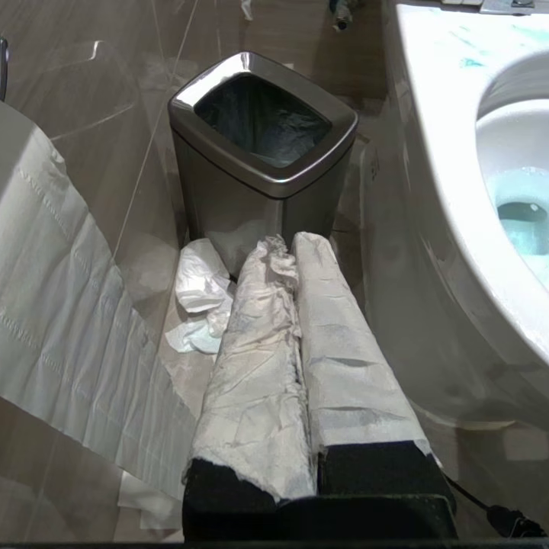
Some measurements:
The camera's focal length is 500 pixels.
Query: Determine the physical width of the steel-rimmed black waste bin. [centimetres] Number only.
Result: 24.6
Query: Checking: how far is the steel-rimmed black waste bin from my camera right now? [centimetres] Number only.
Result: 74.5
